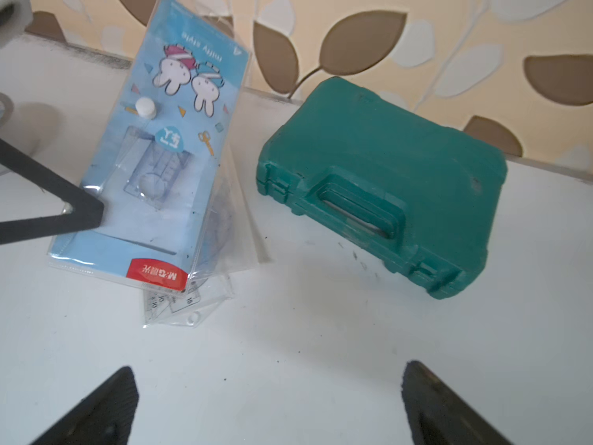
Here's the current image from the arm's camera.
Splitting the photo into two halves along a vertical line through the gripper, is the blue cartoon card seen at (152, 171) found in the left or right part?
left
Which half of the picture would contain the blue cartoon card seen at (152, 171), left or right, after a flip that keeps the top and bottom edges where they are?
right
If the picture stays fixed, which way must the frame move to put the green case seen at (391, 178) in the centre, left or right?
right
